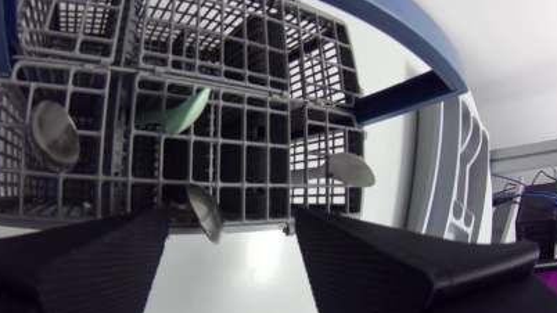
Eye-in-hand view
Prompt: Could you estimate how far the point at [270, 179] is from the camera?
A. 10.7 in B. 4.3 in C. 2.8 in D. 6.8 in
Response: D. 6.8 in

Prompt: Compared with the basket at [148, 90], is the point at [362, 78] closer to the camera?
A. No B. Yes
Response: A. No

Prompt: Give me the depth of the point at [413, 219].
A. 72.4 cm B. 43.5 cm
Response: B. 43.5 cm

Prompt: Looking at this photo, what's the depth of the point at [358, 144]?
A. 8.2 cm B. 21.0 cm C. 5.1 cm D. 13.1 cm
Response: B. 21.0 cm

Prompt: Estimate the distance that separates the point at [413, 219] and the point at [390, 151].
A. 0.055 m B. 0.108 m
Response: B. 0.108 m

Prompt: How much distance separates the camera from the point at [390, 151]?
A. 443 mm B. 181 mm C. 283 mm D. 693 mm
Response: A. 443 mm

